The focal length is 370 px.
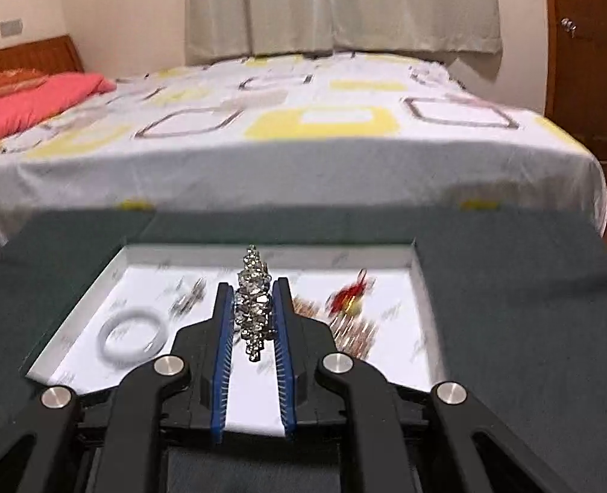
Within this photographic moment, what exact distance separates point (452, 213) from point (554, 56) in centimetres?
189.3

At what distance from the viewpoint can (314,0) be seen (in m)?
1.496

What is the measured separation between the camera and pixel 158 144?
615 mm

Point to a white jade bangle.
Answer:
(133, 334)

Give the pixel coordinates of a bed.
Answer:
(279,135)

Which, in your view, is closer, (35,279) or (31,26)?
(35,279)

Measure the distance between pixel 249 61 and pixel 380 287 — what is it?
1.611 m

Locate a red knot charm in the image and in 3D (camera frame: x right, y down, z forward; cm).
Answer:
(349, 301), at (4.4, 5.2, 34.6)

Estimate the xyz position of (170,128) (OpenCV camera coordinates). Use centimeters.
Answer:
(-27.4, -24.4, 70.6)

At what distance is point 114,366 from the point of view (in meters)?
0.282

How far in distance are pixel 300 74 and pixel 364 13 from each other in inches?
27.60

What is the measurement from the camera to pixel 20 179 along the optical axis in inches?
24.76

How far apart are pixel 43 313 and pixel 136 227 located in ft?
0.744

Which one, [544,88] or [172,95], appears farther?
[544,88]

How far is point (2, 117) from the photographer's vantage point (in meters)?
0.914

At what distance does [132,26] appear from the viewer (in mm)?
1695

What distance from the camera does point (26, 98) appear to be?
1.057m

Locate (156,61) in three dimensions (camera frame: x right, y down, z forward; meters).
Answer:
(-0.832, -1.062, 1.811)

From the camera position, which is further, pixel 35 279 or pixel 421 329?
pixel 35 279

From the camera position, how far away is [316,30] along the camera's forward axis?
1.582m
